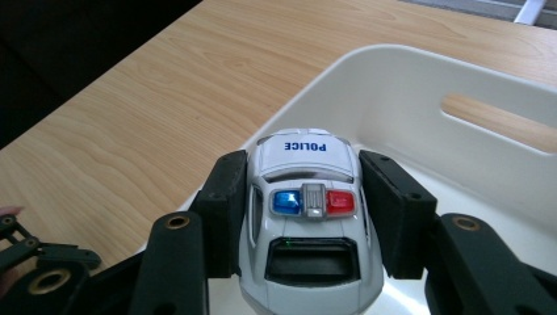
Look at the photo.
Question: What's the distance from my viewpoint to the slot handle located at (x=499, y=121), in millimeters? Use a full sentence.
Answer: The estimated depth of the slot handle located at (x=499, y=121) from the camera is 254 mm.

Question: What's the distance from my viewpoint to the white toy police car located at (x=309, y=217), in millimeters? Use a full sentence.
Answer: The estimated depth of the white toy police car located at (x=309, y=217) from the camera is 76 mm.

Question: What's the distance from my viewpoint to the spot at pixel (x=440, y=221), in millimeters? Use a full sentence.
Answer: The estimated depth of the spot at pixel (x=440, y=221) from the camera is 69 mm.

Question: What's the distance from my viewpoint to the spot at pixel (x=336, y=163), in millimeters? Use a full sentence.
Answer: The estimated depth of the spot at pixel (x=336, y=163) from the camera is 88 mm.

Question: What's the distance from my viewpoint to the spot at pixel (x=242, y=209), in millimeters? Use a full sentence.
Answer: The estimated depth of the spot at pixel (x=242, y=209) from the camera is 85 mm.

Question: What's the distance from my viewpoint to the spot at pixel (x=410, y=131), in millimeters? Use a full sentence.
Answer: The estimated depth of the spot at pixel (x=410, y=131) from the camera is 223 mm.

